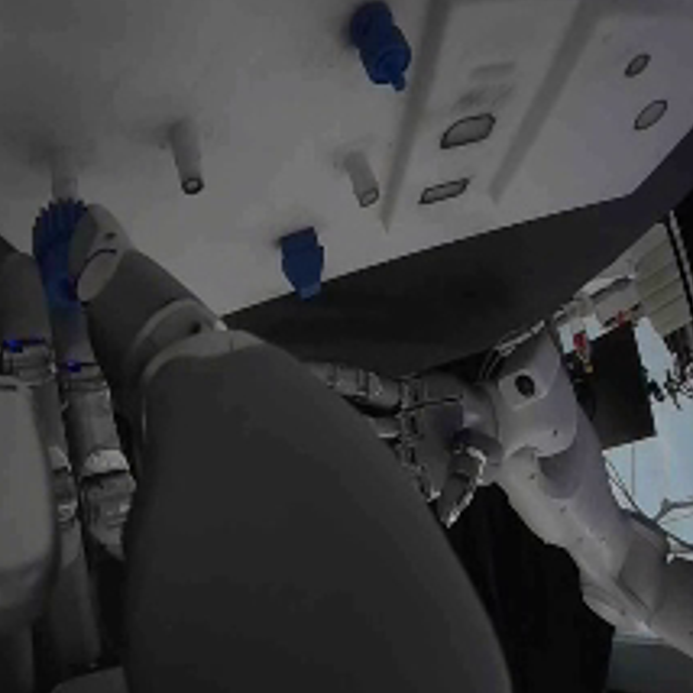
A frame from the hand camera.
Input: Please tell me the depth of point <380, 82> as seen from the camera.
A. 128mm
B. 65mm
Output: A
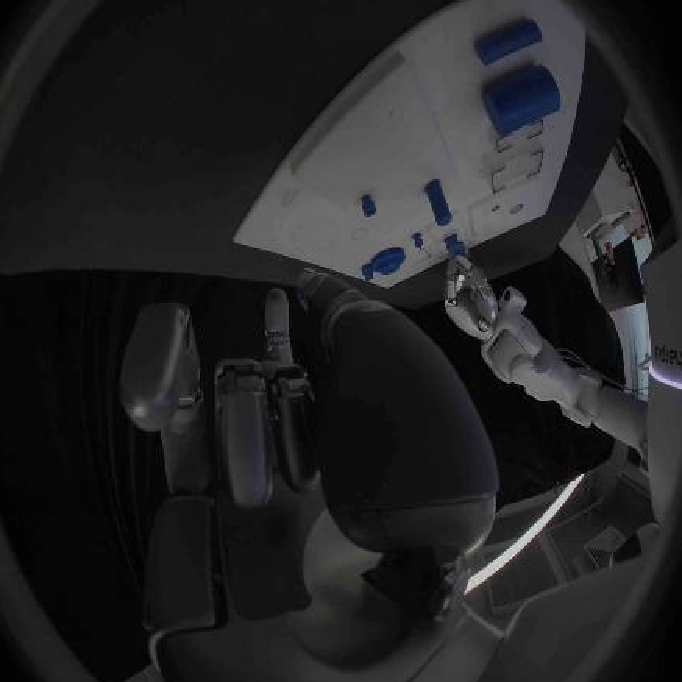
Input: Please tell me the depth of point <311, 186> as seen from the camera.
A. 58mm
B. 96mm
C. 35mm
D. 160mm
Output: D
